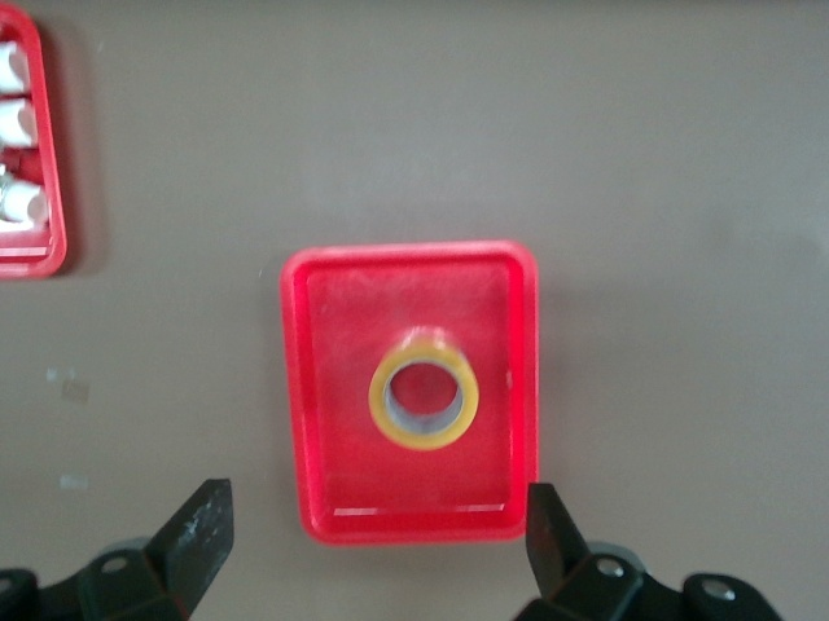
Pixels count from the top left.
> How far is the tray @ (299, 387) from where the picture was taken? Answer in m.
roughly 0.538 m
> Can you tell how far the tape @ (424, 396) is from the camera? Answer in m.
roughly 0.564 m
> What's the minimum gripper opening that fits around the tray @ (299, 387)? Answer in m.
roughly 0.268 m
